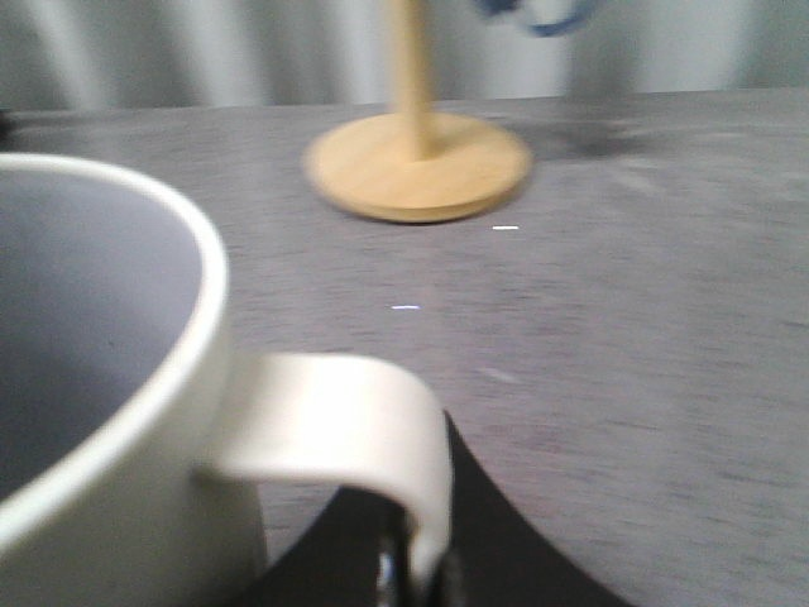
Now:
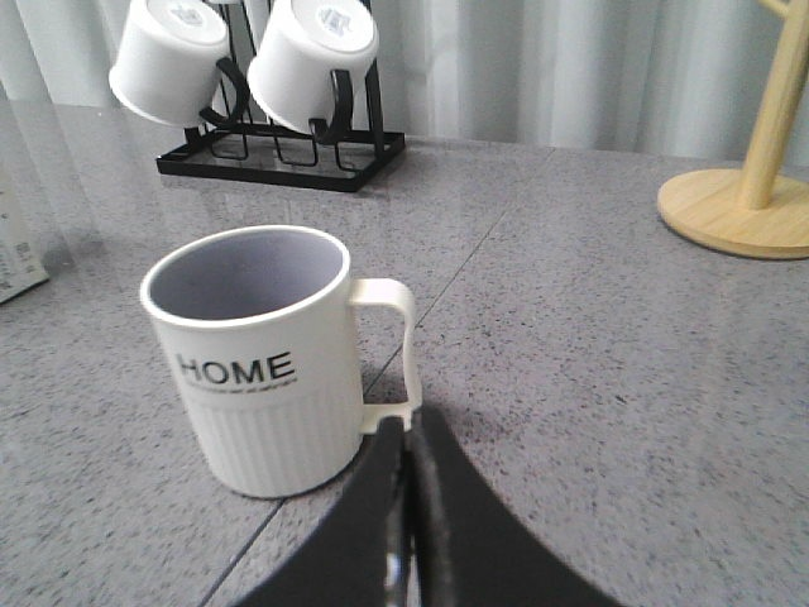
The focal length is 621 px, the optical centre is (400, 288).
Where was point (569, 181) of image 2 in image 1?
[223, 150]
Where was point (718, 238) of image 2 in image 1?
[376, 205]
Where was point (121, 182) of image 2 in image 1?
out of view
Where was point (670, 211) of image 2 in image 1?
[324, 178]
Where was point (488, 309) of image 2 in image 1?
hidden
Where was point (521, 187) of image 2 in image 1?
[158, 167]
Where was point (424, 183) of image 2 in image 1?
hidden
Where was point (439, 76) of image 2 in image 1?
[49, 29]
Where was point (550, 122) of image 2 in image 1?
[210, 76]
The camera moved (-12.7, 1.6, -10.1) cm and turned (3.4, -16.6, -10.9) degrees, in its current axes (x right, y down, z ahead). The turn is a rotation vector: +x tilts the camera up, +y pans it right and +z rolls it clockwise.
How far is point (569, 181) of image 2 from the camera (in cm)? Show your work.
Match in image 1: (223, 150)
Lens distortion: small
Without the rotation = (223, 150) rotated by (-3.4, 16.6, 10.9) degrees = (432, 179)
Shift in x = 432 - 569 = -137 px
Pixels from centre = 432 - 400 = 32 px
Depth = (focal length * move right - pixels from centre * move ahead) / shift = (621 * (-12.7) - 32 * (-10.1)) / (-137) = (-7886.7 - (-323.2)) / (-137) = -7563.5 / (-137) = 55.2 cm
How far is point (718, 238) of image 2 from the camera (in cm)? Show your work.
Match in image 1: (376, 205)
Lens distortion: small
Without the rotation = (376, 205) rotated by (-3.4, 16.6, 10.9) degrees = (571, 254)
Shift in x = 571 - 718 = -147 px
Pixels from centre = 571 - 400 = 171 px
Depth = (focal length * move right - pixels from centre * move ahead) / shift = (621 * (-12.7) - 171 * (-10.1)) / (-147) = (-7886.7 - (-1727.1)) / (-147) = -6159.6 / (-147) = 41.9 cm
